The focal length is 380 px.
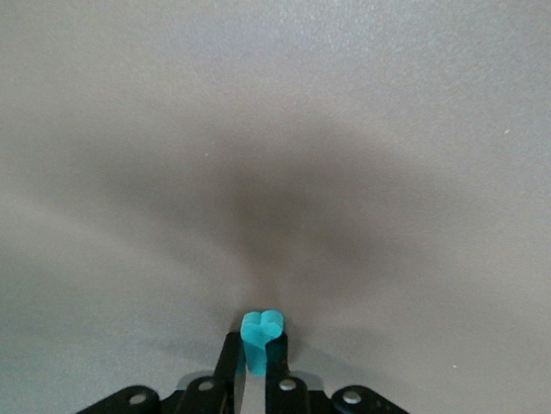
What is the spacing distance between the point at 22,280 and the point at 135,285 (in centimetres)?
4.5

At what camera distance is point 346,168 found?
13.1cm

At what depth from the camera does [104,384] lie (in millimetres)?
166

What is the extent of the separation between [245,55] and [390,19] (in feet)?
0.151

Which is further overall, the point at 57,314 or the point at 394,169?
the point at 57,314

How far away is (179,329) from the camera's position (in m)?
0.155

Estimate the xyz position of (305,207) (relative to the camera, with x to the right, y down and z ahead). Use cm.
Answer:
(1.1, 0.0, 13.6)

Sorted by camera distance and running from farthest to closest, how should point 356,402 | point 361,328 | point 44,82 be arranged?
point 361,328
point 44,82
point 356,402

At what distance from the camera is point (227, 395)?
0.402ft

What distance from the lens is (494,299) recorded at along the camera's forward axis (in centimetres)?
14.6

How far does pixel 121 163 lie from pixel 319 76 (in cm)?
7.3

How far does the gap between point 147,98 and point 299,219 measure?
66mm

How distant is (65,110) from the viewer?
0.128 m

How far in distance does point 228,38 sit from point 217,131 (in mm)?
29

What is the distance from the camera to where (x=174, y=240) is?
142 millimetres

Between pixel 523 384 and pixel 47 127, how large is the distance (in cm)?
21.1

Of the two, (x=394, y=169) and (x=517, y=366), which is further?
(x=517, y=366)

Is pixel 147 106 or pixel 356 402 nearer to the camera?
pixel 356 402

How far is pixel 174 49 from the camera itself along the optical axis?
12.1cm

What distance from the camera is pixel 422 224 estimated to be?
0.449ft

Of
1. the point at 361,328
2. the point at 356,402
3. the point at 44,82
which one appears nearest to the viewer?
the point at 356,402

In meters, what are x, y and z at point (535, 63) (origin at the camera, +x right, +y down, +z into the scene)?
(0.082, -0.045, 0.119)

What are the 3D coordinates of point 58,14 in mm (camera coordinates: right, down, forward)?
(-67, -60, 119)
